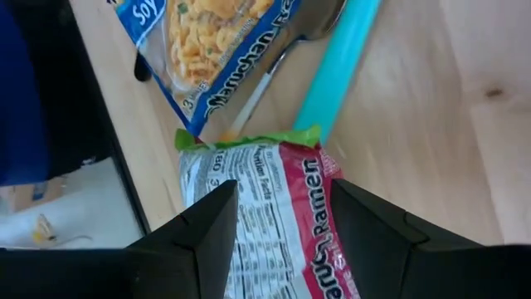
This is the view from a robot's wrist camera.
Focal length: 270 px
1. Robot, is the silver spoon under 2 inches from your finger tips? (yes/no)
No.
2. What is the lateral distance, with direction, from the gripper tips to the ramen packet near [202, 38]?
Left 1.5 inches.
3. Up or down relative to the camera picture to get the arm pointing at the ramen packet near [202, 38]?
Up.
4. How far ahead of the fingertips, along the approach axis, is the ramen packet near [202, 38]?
1.4 inches.
